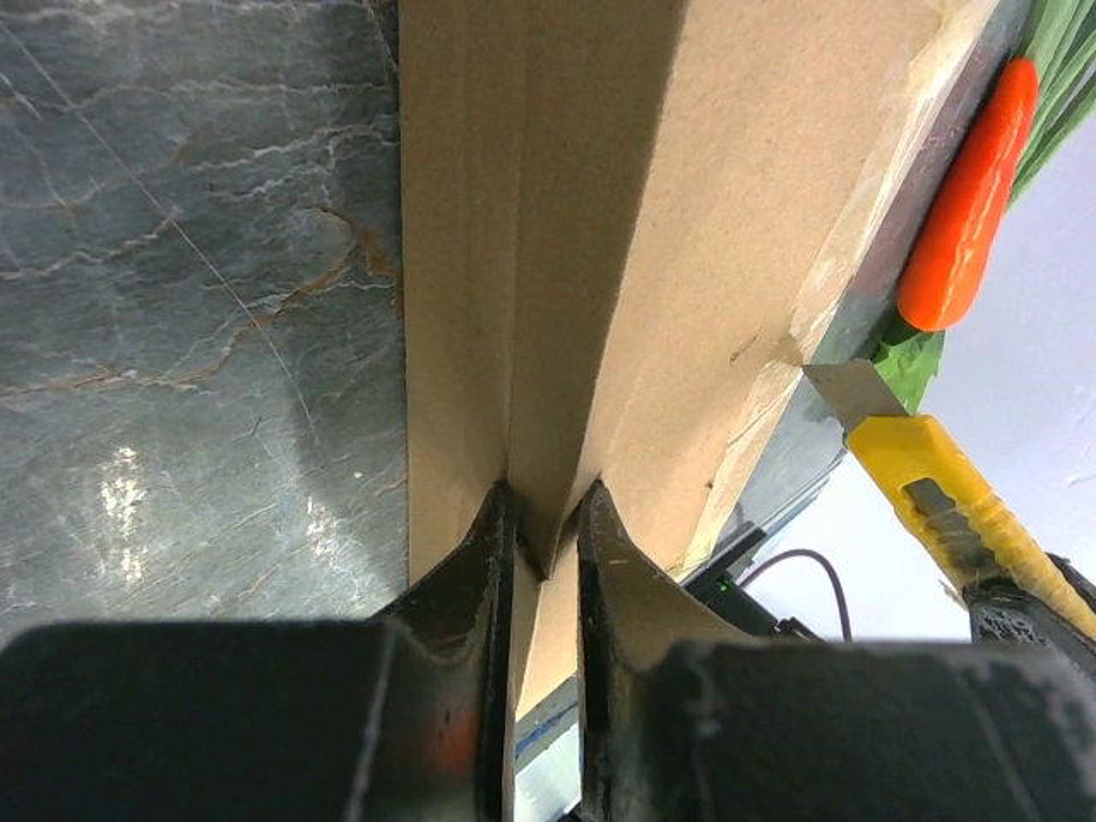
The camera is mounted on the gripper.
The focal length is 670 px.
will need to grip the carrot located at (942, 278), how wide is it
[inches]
About 1.4in.
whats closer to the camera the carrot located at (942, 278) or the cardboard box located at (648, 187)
The cardboard box, it seems.
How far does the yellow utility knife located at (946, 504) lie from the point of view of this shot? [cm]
Looks like 15.5cm.
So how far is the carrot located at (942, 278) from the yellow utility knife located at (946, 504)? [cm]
I'd say 29.8cm.
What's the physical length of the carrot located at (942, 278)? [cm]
It measures roughly 16.2cm.
